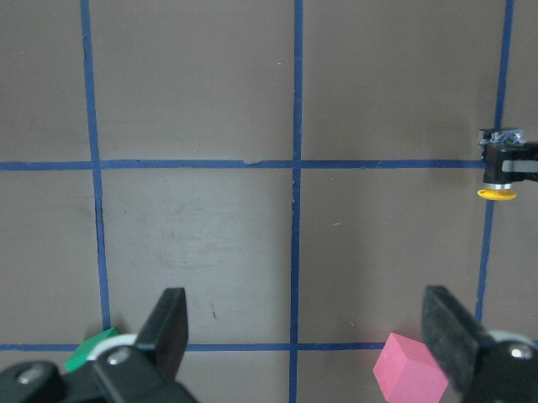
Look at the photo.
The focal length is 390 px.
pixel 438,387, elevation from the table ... 6.7 cm
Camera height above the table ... 47.2 cm
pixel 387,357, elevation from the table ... 2.4 cm
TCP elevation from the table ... 32.2 cm
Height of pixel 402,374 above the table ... 6.5 cm
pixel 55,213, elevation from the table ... 0.0 cm
